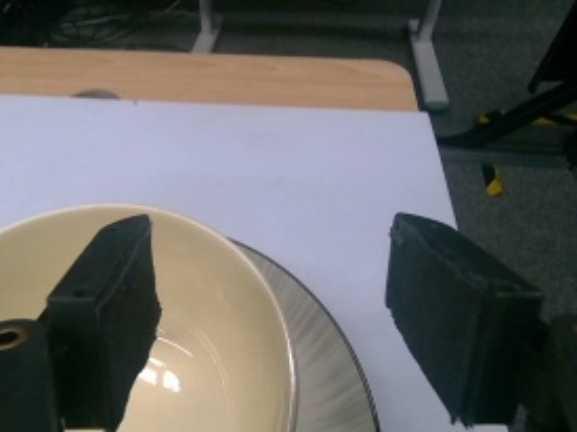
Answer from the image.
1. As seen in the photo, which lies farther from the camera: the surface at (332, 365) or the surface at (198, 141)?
I think the surface at (198, 141).
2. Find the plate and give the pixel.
(334, 386)
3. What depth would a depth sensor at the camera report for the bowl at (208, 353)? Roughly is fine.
The depth is 173 mm.
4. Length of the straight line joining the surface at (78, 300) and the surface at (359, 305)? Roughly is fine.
Estimated: 174 mm.
